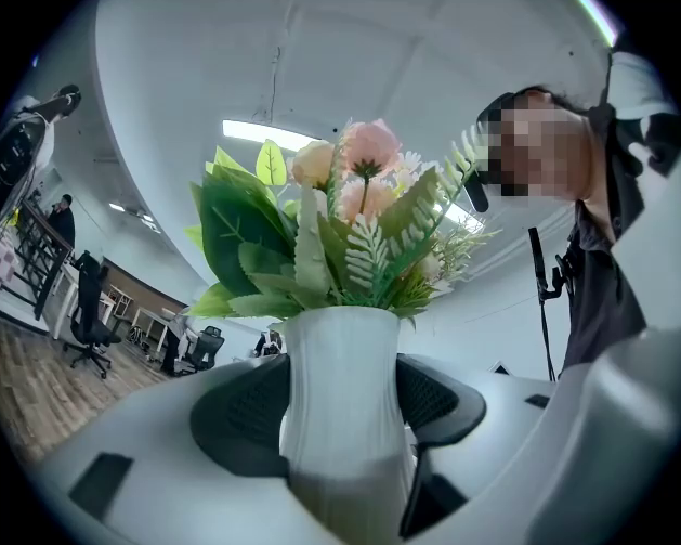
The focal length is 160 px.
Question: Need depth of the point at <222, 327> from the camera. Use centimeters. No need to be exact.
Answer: 341 cm.

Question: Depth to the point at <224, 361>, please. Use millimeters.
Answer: 3142 mm.

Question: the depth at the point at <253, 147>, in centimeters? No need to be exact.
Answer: 178 cm.

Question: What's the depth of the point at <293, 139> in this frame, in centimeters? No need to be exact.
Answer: 125 cm.

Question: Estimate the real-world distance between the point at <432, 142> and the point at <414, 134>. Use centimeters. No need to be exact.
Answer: 24 cm.

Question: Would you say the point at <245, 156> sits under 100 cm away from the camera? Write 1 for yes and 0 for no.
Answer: 0

